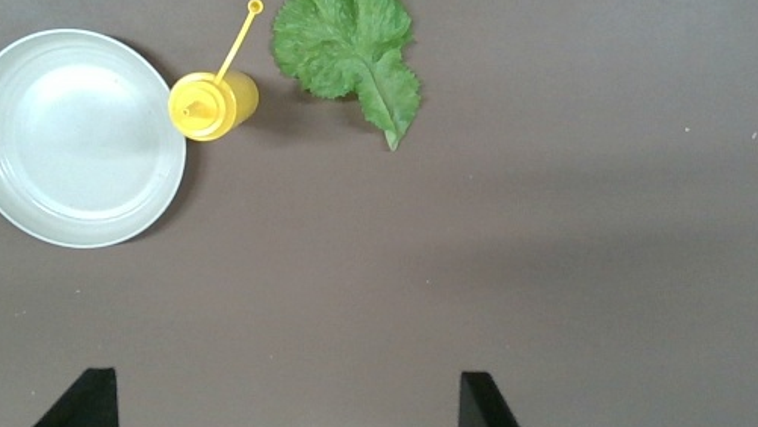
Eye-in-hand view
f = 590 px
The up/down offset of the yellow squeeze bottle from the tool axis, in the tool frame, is 0.077m up.
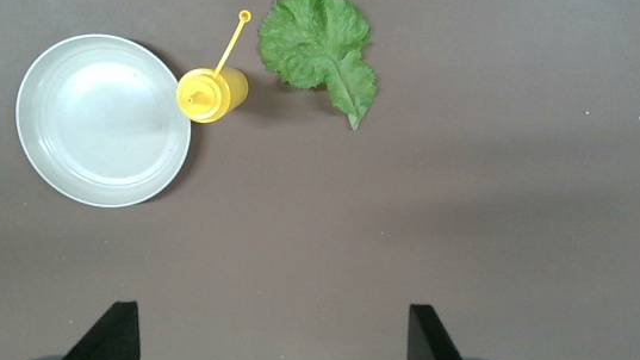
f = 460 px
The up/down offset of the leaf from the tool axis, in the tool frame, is 0.147m up.
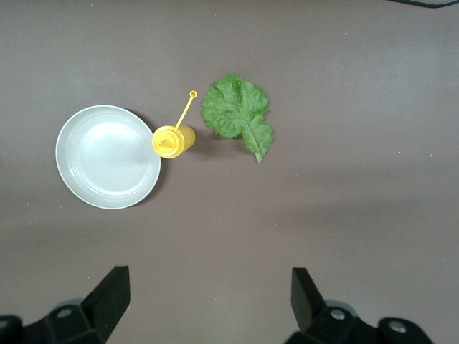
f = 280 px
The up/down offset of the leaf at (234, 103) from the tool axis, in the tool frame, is 0.147m up.
